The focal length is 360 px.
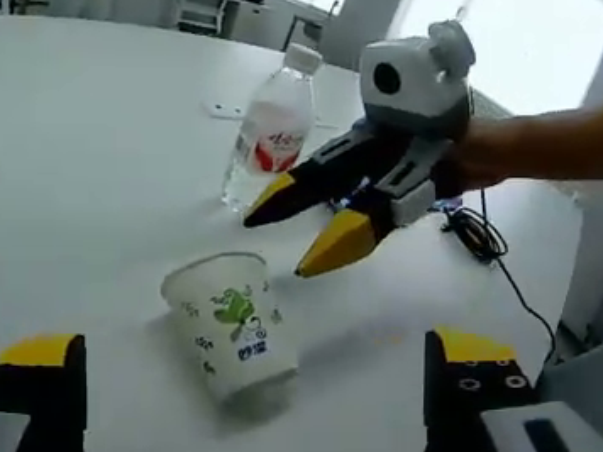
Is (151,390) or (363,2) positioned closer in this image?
(151,390)

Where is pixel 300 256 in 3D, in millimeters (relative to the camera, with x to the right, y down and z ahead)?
(-1, 30, 351)

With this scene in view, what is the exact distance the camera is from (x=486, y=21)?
2.14 m

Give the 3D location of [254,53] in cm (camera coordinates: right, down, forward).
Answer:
(-13.7, -53.6, 101.1)

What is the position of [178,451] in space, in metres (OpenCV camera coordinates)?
(-0.064, 0.132, 0.166)

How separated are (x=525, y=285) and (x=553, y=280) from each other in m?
0.14

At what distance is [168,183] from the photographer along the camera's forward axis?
351 mm

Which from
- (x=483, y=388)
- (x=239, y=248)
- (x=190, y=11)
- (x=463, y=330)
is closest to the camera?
(x=483, y=388)

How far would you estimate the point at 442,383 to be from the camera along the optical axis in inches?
3.45

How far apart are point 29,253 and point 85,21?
0.85 meters

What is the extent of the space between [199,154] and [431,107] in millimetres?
292

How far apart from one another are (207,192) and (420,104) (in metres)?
0.24

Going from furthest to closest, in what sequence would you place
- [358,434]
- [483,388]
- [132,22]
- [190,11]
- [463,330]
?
[190,11] → [132,22] → [463,330] → [358,434] → [483,388]

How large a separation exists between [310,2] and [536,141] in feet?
12.93

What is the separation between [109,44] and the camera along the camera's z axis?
2.028 feet

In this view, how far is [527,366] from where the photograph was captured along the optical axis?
0.35 metres

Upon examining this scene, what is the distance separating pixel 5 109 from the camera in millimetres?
313

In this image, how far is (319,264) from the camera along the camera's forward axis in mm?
204

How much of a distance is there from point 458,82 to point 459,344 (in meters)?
0.19

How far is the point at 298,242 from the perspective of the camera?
1.200 feet

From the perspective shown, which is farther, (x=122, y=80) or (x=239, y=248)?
(x=122, y=80)

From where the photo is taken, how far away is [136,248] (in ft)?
0.88

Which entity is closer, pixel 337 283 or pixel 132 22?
pixel 337 283
